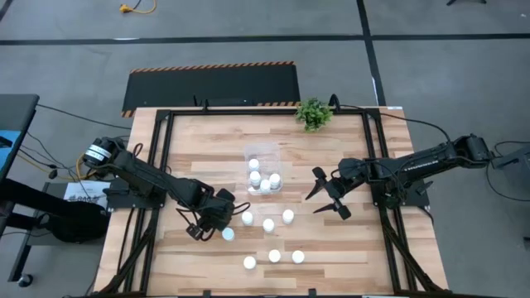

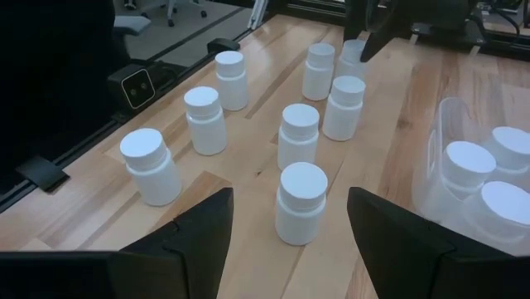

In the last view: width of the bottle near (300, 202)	0.037 meters
